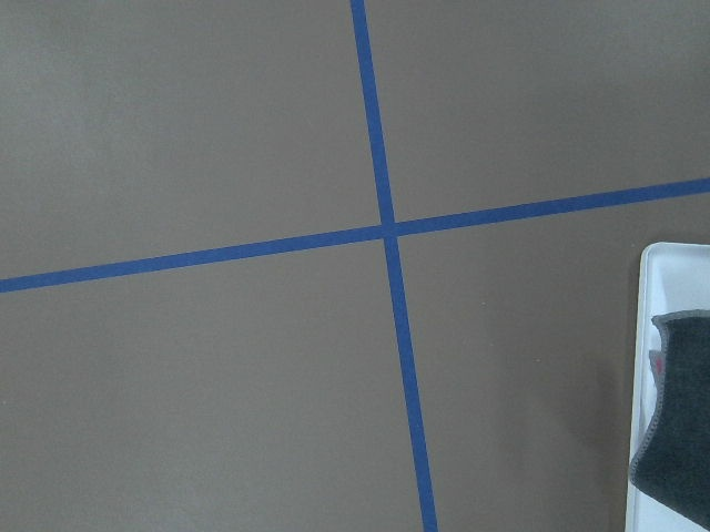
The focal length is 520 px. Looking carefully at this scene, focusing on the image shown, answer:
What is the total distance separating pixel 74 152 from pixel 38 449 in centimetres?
24.6

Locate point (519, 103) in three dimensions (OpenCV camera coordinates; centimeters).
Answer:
(12.9, -13.0, 40.4)

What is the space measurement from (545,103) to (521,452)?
0.879ft

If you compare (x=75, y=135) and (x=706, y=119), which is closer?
(x=706, y=119)

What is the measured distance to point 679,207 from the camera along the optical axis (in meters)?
0.387

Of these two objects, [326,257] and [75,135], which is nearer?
[326,257]

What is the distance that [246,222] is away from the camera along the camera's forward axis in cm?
41.5

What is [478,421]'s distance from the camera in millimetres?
388

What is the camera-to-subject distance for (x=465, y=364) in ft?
1.287

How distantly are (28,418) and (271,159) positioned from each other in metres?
0.289

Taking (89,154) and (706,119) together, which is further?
(89,154)

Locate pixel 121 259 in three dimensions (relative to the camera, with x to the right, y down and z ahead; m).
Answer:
(-0.191, -0.007, 0.421)

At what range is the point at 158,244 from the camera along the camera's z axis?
1.378 feet

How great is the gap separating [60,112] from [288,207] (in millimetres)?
215

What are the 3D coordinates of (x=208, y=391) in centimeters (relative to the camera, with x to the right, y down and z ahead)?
(-11.6, 9.7, 40.8)

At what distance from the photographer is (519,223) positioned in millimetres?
396

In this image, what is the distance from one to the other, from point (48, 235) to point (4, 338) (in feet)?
0.302

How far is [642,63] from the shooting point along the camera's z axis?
1.308ft

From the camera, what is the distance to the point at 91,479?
41.0 centimetres

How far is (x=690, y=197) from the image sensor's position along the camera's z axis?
387mm

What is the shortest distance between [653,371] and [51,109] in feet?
1.716
